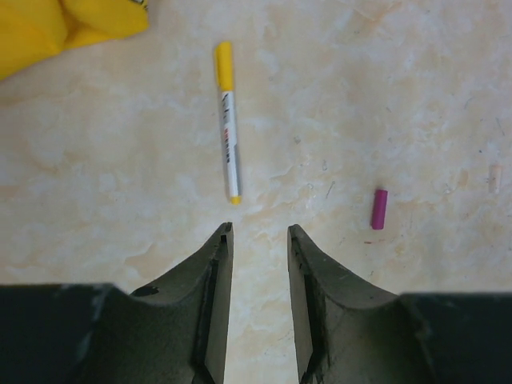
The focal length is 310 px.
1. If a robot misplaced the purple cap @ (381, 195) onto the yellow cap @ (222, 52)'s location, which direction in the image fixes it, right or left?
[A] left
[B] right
[B] right
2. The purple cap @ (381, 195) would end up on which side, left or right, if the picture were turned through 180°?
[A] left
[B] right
[A] left
